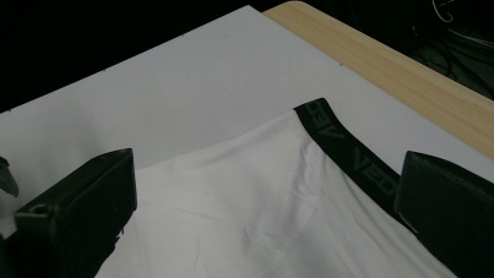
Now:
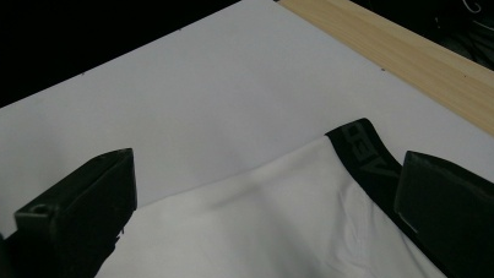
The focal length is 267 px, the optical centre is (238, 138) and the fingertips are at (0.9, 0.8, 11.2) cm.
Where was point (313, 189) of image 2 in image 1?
[283, 146]
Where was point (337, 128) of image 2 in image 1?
[302, 105]
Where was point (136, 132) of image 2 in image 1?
[149, 112]
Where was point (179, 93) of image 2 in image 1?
[183, 83]
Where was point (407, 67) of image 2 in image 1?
[362, 63]
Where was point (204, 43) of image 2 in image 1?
[202, 46]
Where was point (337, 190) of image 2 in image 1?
[300, 147]
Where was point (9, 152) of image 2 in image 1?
[51, 130]
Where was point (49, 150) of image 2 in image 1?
[83, 127]
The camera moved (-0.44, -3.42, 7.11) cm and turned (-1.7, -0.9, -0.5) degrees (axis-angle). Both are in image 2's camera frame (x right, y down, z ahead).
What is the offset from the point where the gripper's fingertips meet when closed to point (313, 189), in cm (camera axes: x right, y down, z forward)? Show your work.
Match in image 1: (283, 146)
Lens distortion: small
Without the rotation = (283, 146) rotated by (1.7, 0.9, 0.5) degrees = (287, 138)
Disparity in y = 138 - 189 = -51 px
Pixels from centre = 138 - 138 = 0 px
Depth = (focal length * move down - pixels from centre * move ahead) / disparity = (267 * (-3.42) - 0 * 7.11) / (-51) = (-913.14 - 0) / (-51) = -913.14 / (-51) = 17.9 cm
Right of the camera = (x - centre x) * depth / focal length = (313 - 238) * 17.9 / 267 = 5.0 cm
Down from the camera = (y - centre y) * depth / focal length = (189 - 138) * 17.9 / 267 = 3.4 cm
From the fingertips = (right, down, depth) - fingertips = (5.0, 3.4, 17.9) - (0.9, 0.8, 11.2) = (4.1, 2.6, 6.7) cm
Between the fingers? no
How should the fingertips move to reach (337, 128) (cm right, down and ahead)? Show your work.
Match in image 1: (302, 105)
Lens distortion: small
Without the rotation = (302, 105) rotated by (1.7, 0.9, 0.5) degrees = (307, 97)
Disparity in y = 97 - 128 = -31 px
Pixels from centre = 97 - 138 = -41 px
Depth = (focal length * move down - pixels from centre * move ahead) / disparity = (267 * (-3.42) - (-41) * 7.11) / (-31) = (-913.14 - (-291.51)) / (-31) = -621.63 / (-31) = 20.1 cm
Right of the camera = (x - centre x) * depth / focal length = (337 - 238) * 20.1 / 267 = 7.5 cm
Down from the camera = (y - centre y) * depth / focal length = (128 - 138) * 20.1 / 267 = -0.8 cm
From the fingertips = (right, down, depth) - fingertips = (7.5, -0.8, 20.1) - (0.9, 0.8, 11.2) = (6.6, -1.6, 8.9) cm
Between the fingers? no
